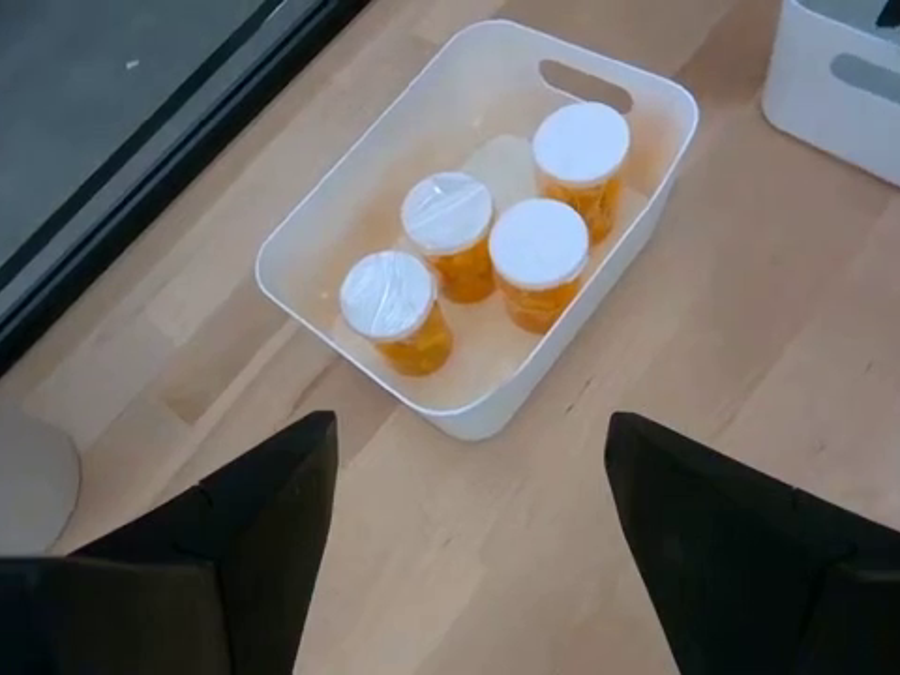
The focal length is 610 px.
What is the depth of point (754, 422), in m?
0.298
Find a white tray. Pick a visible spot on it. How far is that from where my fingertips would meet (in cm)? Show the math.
Where the fingertips would meet: at (470, 450), depth ≈ 11.0 cm
White tray: at (469, 111), depth ≈ 36.9 cm
Forward = object depth − fingertip depth = 36.9 − 11.0 = 25.9 cm
Right of the fingertips ≈ 2.4 cm
Down from the fingertips ≈ -16.1 cm
Total distance = √(forward² + right² + down²) = √(25.9² + 2.4² + (-16.1)²) = 30.6 cm
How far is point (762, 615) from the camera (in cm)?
6.5
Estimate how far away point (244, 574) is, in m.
0.067
